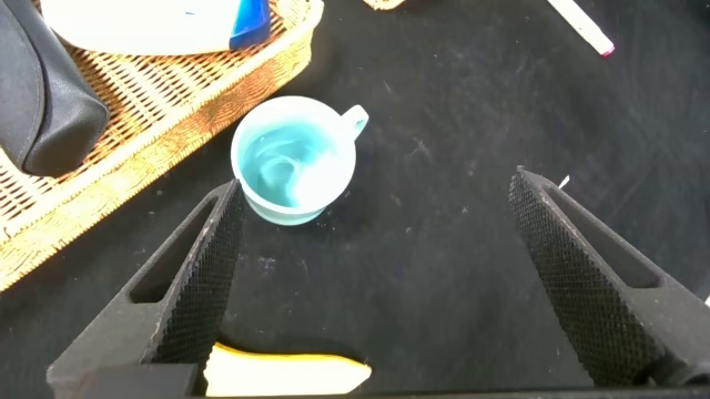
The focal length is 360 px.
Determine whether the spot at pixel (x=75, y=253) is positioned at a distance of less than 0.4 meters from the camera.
Yep.
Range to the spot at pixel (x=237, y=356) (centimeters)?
25.7
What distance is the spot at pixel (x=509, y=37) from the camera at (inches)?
16.4
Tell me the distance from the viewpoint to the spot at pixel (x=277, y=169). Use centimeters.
31.3
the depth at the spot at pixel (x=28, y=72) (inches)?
9.5
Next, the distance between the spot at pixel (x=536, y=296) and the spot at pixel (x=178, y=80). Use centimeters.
39.0
